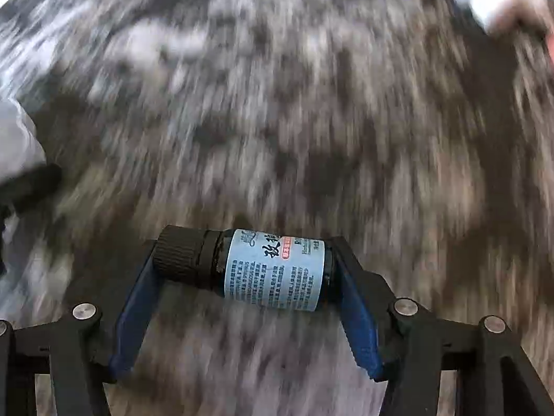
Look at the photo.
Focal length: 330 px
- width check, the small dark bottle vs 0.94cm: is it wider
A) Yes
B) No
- A) Yes
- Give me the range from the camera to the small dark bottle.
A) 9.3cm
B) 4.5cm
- A) 9.3cm
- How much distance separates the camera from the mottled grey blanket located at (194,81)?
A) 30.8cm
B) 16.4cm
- B) 16.4cm
